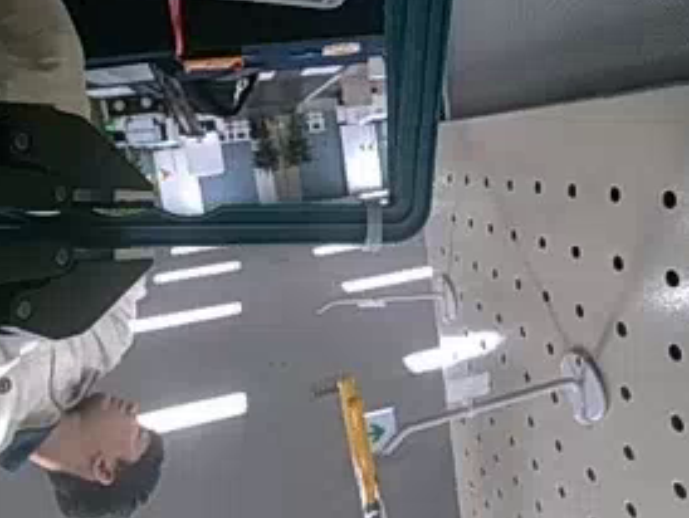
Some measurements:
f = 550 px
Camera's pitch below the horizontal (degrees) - 10 deg
